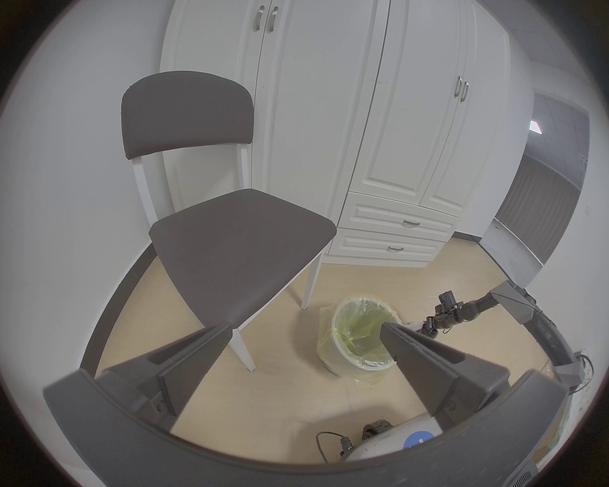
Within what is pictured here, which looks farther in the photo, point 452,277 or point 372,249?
point 452,277

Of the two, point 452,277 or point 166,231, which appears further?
point 452,277

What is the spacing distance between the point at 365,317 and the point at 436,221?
71.2cm

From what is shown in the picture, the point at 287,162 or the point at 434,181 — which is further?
the point at 434,181

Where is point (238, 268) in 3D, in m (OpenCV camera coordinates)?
(-0.114, 0.043, 0.271)

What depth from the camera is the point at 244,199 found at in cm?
48.5

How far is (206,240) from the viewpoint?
31.3cm

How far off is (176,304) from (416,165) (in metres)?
1.224

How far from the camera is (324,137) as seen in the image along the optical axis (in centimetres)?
52.9

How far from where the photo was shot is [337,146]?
55.2 cm

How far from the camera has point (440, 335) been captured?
63.5 centimetres

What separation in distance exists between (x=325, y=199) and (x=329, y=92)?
41.1 cm

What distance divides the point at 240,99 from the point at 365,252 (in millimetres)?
902

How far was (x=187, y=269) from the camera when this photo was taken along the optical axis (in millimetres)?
248

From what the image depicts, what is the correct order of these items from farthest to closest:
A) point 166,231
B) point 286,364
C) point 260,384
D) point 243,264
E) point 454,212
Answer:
point 454,212
point 286,364
point 260,384
point 166,231
point 243,264

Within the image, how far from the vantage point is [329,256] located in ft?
3.006

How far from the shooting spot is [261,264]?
290 millimetres

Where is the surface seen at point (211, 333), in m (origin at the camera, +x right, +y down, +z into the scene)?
(-0.049, 0.047, 0.073)

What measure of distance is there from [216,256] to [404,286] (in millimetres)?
1003

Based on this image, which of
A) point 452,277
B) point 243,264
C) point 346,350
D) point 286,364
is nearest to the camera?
point 243,264

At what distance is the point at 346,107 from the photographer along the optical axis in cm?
46.1

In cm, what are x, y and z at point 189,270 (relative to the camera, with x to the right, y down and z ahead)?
(-19.8, 4.6, 24.9)

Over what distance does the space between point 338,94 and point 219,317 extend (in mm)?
693
